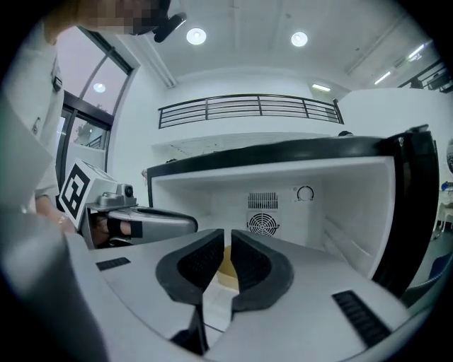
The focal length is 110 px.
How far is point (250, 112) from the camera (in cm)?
265.2
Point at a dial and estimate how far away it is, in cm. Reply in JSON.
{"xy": [306, 194], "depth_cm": 25.0}
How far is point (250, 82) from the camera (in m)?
2.596
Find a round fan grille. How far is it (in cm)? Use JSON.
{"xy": [262, 225], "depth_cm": 28.8}
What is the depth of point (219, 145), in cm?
395.8
